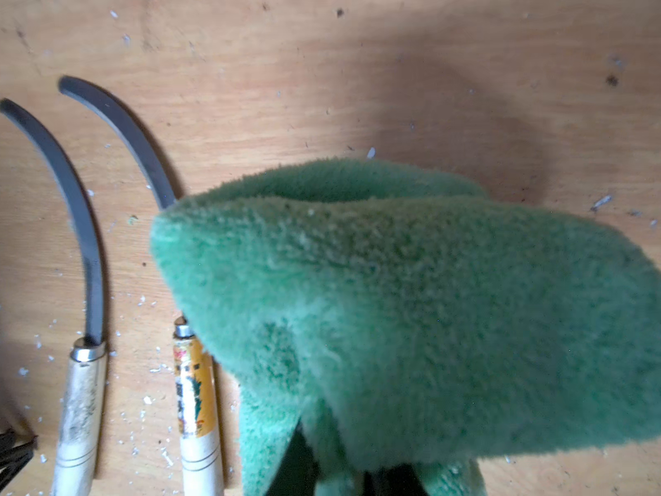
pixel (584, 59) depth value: 4.6 inches
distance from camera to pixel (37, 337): 9.0 inches
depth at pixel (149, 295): 7.7 inches
